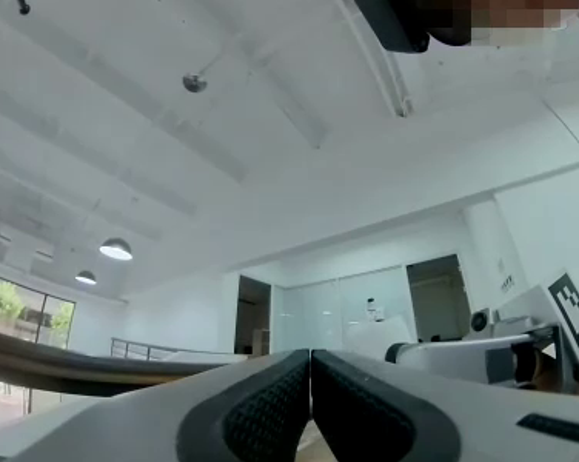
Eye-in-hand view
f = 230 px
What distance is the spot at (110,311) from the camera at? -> 5.81 m
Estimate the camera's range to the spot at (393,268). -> 4.14 m
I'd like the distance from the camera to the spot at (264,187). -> 3.91 m
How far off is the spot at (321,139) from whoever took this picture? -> 3.49 m
